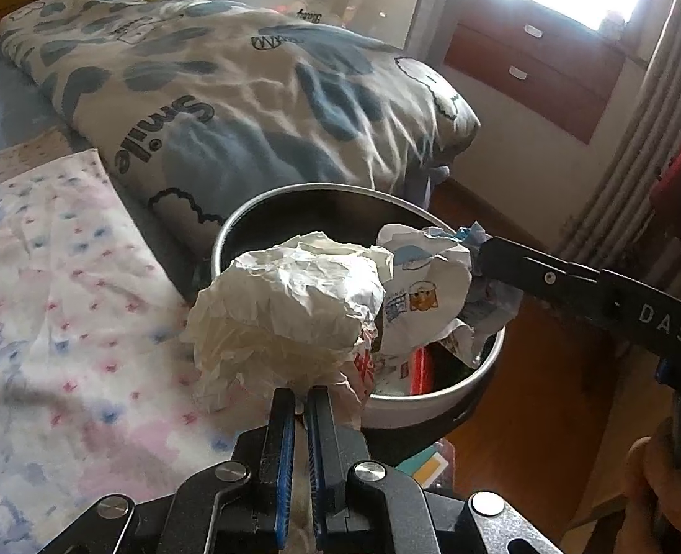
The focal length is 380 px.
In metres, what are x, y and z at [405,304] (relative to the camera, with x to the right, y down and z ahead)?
(0.026, 0.011, 0.154)

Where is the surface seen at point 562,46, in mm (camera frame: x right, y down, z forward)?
(844, -851, 1051)

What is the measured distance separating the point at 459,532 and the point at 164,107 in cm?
48.9

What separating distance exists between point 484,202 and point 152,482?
5.482 ft

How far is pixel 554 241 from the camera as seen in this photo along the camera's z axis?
1348 millimetres

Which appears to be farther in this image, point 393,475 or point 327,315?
point 327,315

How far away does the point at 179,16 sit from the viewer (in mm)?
753

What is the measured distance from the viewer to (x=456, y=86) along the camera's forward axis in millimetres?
1438

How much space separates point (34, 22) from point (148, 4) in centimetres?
71.7

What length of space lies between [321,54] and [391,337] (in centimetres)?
52.3

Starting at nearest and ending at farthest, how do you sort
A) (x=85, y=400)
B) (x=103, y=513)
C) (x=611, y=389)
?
(x=103, y=513)
(x=85, y=400)
(x=611, y=389)

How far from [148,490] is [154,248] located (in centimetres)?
28.4

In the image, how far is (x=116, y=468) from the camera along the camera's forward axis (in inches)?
5.46

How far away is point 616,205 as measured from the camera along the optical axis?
3.524 feet

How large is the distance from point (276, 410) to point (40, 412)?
0.146 m

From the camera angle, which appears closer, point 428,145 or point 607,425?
point 428,145

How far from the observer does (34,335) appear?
0.173 meters

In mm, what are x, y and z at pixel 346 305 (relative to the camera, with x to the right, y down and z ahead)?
(2, 8, 101)

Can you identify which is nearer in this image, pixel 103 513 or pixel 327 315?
pixel 103 513

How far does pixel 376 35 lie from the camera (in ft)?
2.642

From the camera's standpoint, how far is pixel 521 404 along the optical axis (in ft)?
3.380

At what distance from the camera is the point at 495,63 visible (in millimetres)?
1270

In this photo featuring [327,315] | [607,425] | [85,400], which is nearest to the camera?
[327,315]
